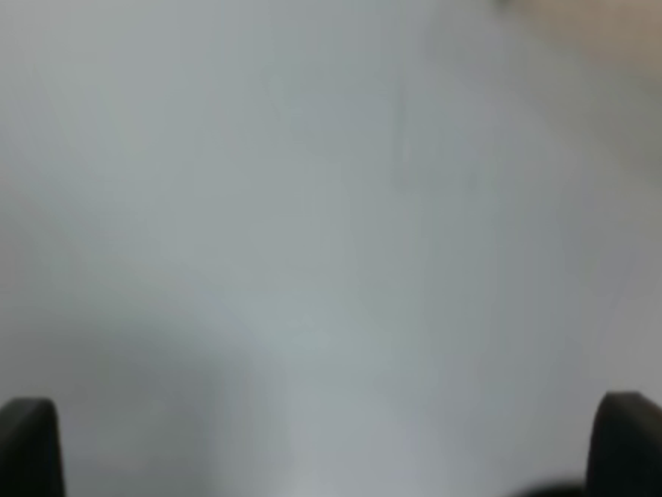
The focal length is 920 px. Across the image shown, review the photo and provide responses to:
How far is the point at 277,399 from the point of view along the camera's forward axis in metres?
0.354

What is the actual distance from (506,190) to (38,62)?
0.564 feet

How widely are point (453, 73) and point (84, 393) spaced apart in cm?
18.2

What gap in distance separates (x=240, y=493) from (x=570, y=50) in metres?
0.207

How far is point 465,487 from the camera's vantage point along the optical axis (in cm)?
36.7

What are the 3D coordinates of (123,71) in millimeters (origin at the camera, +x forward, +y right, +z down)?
(318, -72, -62)

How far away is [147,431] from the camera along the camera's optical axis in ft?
1.162

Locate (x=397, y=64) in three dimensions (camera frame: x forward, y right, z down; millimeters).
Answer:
(322, 23, -64)

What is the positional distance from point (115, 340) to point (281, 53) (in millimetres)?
123

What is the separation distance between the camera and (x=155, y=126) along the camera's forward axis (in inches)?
12.75

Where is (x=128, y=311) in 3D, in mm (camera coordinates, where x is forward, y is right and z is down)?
(342, -76, 24)

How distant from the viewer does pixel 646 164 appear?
0.336m

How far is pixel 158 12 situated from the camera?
1.026ft

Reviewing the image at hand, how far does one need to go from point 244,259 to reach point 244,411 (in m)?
0.061

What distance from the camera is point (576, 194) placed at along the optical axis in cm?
33.8

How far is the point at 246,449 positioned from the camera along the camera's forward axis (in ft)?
1.175

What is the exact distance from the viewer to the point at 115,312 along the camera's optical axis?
0.342m

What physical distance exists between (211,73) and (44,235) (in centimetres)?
8.5
